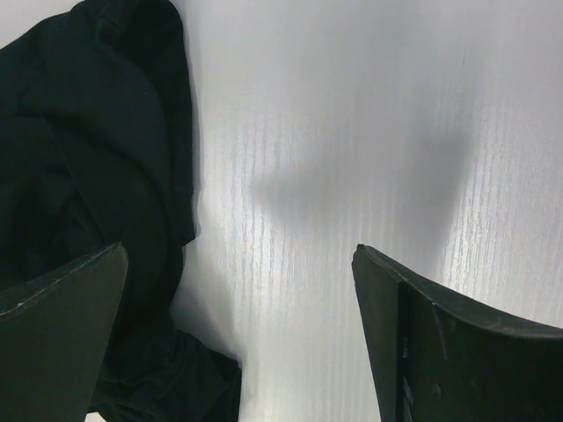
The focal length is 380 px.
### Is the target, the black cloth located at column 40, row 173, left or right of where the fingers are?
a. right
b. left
b

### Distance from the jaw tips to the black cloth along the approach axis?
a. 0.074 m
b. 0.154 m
a

